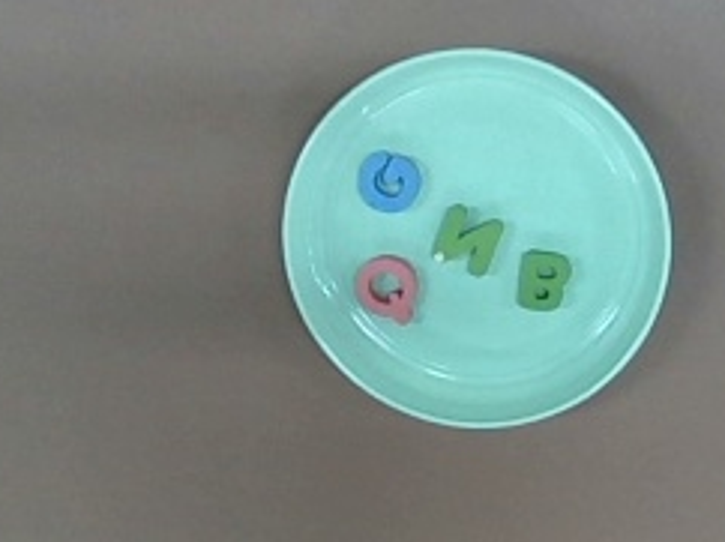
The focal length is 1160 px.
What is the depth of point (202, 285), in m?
0.639
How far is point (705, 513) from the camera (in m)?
0.644
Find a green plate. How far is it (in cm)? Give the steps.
Position in the image: (513, 336)
Endpoints: (286, 239), (669, 239)
Apparent size = 669 − 286 = 383 px
Physical size ≈ 19.8 cm
Distance = focal length × physical size / apparent size = 1160 × 19.8 / 383 = 60.0 cm
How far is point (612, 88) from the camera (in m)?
0.587
